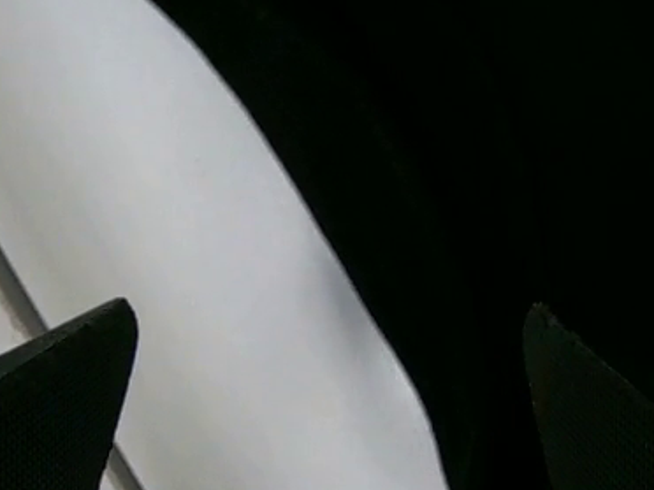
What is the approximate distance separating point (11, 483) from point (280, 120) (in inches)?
5.74

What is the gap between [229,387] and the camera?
0.30m

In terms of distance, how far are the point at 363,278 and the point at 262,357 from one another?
0.07 m

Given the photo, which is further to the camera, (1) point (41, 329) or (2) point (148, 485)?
(2) point (148, 485)

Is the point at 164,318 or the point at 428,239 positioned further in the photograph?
the point at 164,318

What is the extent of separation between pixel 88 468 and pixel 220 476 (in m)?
0.22

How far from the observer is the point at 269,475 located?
1.045 ft

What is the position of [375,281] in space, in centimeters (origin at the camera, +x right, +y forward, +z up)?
(1.7, 23.8, -1.3)

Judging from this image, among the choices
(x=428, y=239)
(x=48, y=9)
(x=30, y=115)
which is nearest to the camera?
(x=428, y=239)

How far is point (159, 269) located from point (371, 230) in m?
0.10

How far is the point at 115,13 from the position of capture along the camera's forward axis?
9.11 inches

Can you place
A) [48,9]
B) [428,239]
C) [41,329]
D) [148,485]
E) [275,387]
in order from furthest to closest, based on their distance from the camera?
1. [148,485]
2. [41,329]
3. [275,387]
4. [48,9]
5. [428,239]

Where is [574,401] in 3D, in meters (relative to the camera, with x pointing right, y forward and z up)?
(0.040, 0.112, -0.026)

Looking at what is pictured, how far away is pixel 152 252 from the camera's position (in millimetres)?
278

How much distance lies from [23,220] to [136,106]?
0.09 metres

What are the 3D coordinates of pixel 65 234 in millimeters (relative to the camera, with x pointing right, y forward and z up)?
(-109, 292, 5)

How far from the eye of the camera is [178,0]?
0.21 m

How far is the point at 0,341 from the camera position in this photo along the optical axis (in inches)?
13.27

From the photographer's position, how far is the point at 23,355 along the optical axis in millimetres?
110

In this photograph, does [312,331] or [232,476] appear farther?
[232,476]

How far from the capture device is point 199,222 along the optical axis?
26.2 cm

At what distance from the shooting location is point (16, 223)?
0.983ft

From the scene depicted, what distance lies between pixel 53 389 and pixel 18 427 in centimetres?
1.1
